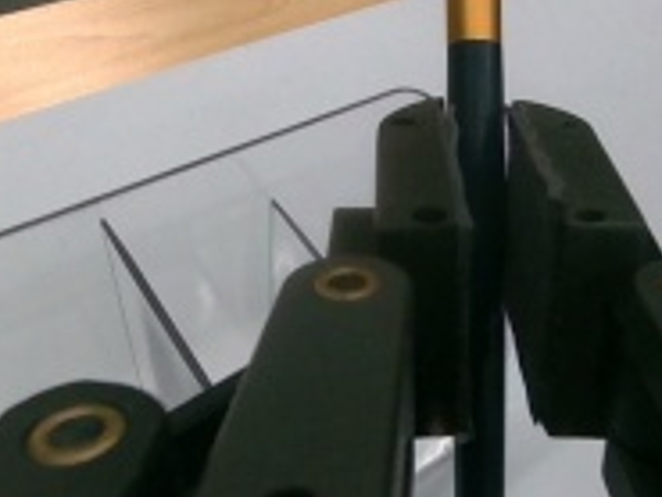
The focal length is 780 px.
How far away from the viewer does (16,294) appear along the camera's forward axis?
0.563 ft

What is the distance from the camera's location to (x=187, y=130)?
333 mm

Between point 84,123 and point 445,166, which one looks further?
point 84,123

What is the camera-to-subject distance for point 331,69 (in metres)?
0.365

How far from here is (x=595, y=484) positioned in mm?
239

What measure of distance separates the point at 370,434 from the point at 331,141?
142mm

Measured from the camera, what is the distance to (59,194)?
0.308 metres

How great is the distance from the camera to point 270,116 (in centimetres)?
34.2

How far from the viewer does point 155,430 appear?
67 millimetres

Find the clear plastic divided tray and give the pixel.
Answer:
(12,305)

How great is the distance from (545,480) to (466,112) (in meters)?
0.173

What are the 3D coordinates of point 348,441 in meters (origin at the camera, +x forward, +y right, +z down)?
(0.061, 0.002, 0.015)

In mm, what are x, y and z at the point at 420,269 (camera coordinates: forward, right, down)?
(85, 10, 2)

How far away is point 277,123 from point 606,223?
26.9 centimetres

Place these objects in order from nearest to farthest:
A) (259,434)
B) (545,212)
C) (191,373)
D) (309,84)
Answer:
(259,434)
(545,212)
(191,373)
(309,84)

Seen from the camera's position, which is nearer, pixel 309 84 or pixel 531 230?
pixel 531 230

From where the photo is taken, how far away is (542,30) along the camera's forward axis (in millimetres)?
402
